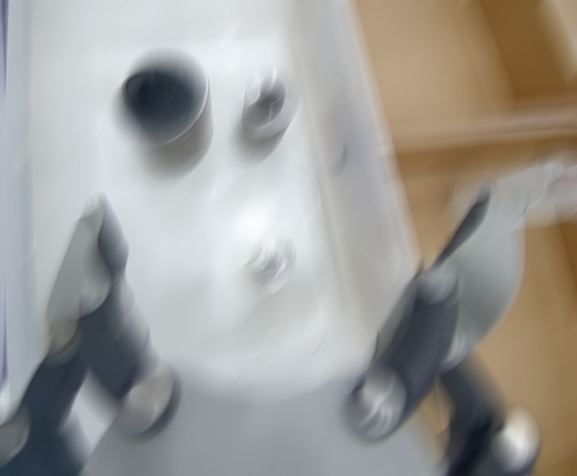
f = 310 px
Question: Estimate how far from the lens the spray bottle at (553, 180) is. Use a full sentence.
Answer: The spray bottle at (553, 180) appears at a camera distance of 18.7 centimetres.

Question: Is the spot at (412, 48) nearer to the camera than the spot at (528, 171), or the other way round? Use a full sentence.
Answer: For the spot at (528, 171) versus the spot at (412, 48), closer to the camera is the spot at (528, 171).

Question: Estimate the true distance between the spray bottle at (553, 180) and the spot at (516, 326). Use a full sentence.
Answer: As the crow flies, the spray bottle at (553, 180) to the spot at (516, 326) is 15.7 centimetres.

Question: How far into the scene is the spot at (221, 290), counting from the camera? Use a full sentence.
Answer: The depth at the spot at (221, 290) is 24.3 centimetres.

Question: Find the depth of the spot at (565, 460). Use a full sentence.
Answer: The spot at (565, 460) is at a depth of 29.0 centimetres.

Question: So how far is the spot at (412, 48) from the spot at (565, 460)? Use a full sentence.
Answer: From the spot at (412, 48) to the spot at (565, 460) it is 41.0 centimetres.

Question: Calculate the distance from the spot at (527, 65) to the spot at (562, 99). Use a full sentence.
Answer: From the spot at (527, 65) to the spot at (562, 99) it is 4.9 centimetres.

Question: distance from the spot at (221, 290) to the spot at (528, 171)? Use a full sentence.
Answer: The distance from the spot at (221, 290) to the spot at (528, 171) is 23.2 centimetres.

